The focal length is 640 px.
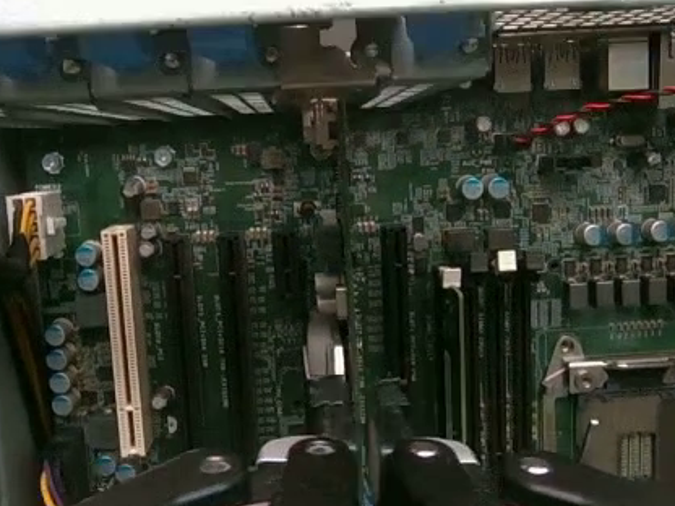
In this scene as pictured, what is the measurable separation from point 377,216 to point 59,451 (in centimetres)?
14.7

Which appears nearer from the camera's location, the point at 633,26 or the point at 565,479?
the point at 565,479

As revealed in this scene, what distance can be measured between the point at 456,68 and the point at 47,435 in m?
0.209

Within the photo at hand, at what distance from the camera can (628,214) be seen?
9.80 inches

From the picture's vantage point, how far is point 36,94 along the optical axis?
12.8 centimetres

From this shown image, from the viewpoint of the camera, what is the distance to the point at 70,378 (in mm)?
243

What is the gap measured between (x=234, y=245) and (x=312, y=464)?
0.453 ft

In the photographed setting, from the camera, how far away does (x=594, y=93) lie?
23.4 centimetres

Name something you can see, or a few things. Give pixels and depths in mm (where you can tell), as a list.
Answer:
- CPU socket (632, 409): 260 mm
- gpu (326, 339)

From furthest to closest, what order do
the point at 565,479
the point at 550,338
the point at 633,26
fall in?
the point at 550,338, the point at 633,26, the point at 565,479

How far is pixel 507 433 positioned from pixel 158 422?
0.448 feet

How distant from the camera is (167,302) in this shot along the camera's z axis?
0.242 meters

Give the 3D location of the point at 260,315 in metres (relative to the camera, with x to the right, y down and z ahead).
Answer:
(-0.030, 0.024, 0.248)

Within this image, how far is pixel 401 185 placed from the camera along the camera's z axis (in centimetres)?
24.3

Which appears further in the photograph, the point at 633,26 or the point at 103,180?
the point at 103,180

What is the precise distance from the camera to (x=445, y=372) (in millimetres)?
247

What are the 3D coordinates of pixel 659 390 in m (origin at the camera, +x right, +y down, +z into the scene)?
(0.128, 0.054, 0.259)

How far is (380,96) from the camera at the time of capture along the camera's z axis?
17.5 centimetres
